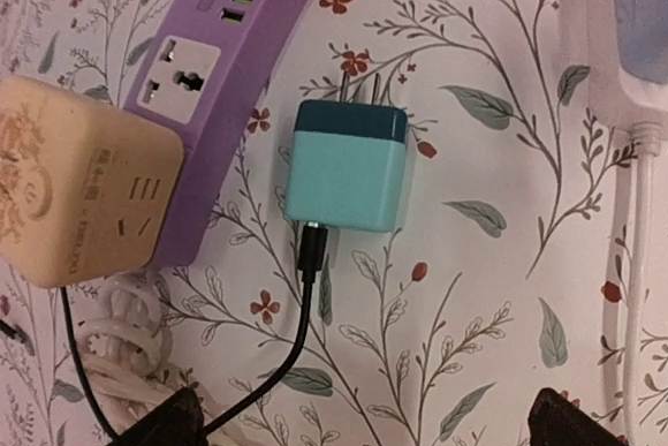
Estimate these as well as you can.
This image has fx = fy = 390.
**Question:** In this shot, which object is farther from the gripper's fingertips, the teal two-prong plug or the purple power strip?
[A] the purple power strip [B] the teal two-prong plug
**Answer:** A

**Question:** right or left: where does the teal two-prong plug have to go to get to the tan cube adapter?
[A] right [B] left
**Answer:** B

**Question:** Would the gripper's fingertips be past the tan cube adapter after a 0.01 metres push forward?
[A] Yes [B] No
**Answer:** B

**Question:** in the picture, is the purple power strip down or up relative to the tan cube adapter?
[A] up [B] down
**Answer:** A

